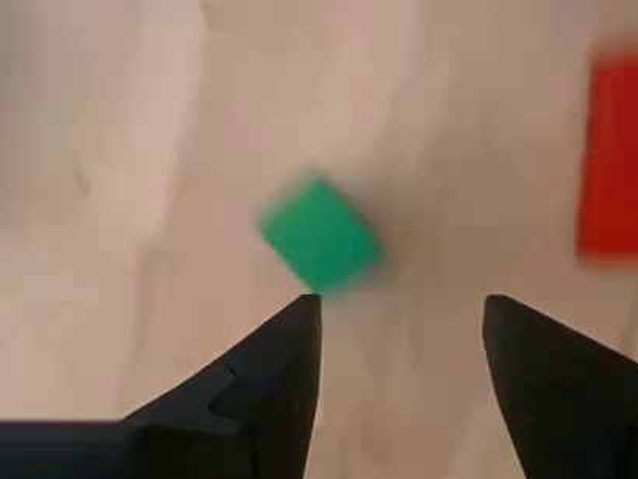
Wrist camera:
The camera is separated from the spot at pixel [169, 168] by 20.6 centimeters.
As the crow flies, the green cube near [319, 232] to the spot at pixel [327, 0] is 8.8 centimeters.
From where the picture was taken, the spot at pixel [512, 218] is about 19.1 centimeters away.
